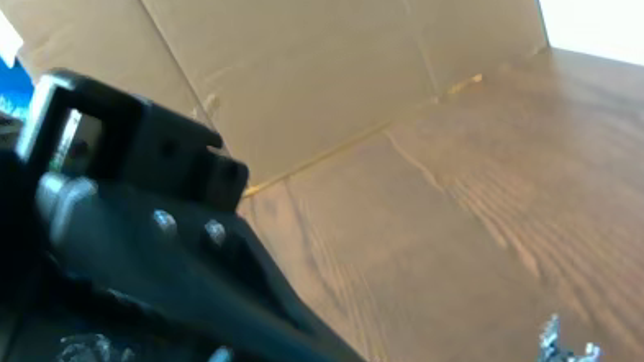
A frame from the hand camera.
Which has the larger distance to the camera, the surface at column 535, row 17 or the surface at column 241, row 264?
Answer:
the surface at column 535, row 17
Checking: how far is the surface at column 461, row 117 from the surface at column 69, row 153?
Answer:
31.6 in
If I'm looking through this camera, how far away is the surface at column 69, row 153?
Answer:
5.4 in
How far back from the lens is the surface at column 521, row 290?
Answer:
19.7 in
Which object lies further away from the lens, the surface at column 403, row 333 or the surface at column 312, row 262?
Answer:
the surface at column 312, row 262
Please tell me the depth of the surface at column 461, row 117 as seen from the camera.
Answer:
34.6 in
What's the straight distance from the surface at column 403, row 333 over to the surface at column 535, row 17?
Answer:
27.3 in
